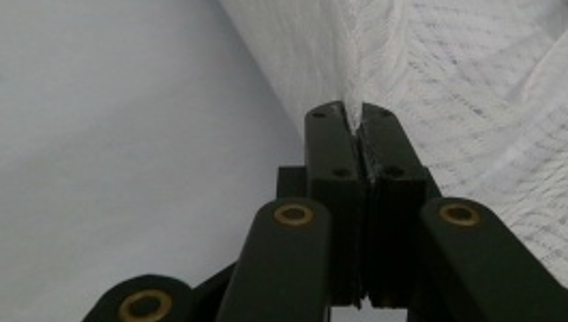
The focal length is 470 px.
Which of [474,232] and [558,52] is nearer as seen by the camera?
[474,232]

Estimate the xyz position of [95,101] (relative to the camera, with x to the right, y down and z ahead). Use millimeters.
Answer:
(-53, -17, 131)

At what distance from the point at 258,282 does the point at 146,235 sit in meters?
0.07

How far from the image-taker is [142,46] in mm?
141

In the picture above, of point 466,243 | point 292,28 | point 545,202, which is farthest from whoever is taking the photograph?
point 545,202

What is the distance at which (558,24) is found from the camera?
20.8cm

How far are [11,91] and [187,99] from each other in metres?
0.05

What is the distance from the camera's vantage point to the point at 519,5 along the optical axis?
0.20 meters

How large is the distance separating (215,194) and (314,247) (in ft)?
0.24

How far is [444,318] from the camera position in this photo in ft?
0.23

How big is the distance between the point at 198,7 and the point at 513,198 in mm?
136

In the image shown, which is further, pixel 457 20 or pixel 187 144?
pixel 457 20

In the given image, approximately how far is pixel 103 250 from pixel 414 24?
0.14 m

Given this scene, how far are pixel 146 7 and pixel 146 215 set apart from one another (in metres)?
0.07

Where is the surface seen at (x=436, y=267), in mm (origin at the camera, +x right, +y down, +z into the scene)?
(22, 15, 67)

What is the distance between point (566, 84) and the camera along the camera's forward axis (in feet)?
0.66

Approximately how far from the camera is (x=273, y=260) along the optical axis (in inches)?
2.54

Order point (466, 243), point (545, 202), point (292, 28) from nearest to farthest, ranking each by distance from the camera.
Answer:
point (466, 243)
point (292, 28)
point (545, 202)

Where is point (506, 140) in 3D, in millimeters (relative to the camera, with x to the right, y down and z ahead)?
(89, -8, 182)

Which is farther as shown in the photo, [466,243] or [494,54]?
[494,54]

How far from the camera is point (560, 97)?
0.20 meters

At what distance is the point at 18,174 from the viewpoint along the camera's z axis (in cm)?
12.0

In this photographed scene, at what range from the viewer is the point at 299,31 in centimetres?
12.3
